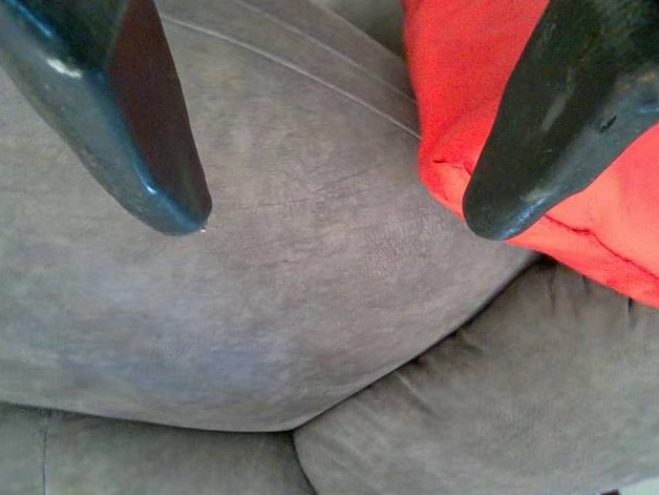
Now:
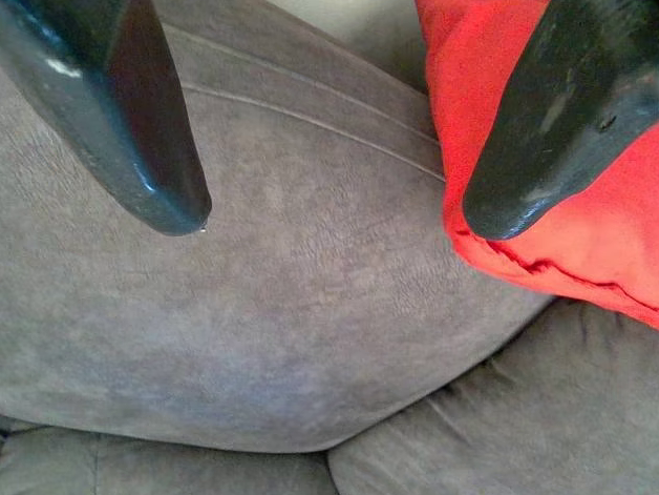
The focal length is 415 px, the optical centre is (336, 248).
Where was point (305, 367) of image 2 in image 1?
[272, 332]
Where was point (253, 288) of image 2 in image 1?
[217, 241]
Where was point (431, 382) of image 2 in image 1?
[401, 353]
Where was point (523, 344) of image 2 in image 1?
[492, 313]
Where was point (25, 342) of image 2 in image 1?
out of view
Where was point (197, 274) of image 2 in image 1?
hidden
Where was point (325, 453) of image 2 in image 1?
[291, 432]
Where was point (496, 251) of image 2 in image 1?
hidden
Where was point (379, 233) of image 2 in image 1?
[352, 188]
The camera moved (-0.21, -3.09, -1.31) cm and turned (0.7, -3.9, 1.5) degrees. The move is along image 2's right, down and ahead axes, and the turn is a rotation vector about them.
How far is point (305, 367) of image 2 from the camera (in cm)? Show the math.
Match in image 1: (272, 332)
Lens distortion: small
Without the rotation = (272, 332) rotated by (-0.7, 3.9, -1.5) degrees = (303, 338)
Parallax in y = 338 - 367 = -29 px
Pixels from centre = 338 - 248 = 90 px
Depth = (focal length × move down - pixels from centre × move ahead) / parallax = (415 × (-3.09) - 90 × (-1.31)) / (-29) = (-1282.35 - (-117.9)) / (-29) = -1164.45 / (-29) = 40.2 cm
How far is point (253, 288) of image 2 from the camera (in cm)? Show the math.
Match in image 1: (217, 241)
Lens distortion: small
Without the rotation = (217, 241) rotated by (-0.7, 3.9, -1.5) degrees = (247, 249)
Parallax in y = 249 - 288 = -39 px
Pixels from centre = 249 - 248 = 1 px
Depth = (focal length × move down - pixels from centre × move ahead) / parallax = (415 × (-3.09) - 1 × (-1.31)) / (-39) = (-1282.35 - (-1.31)) / (-39) = -1281.04 / (-39) = 32.8 cm
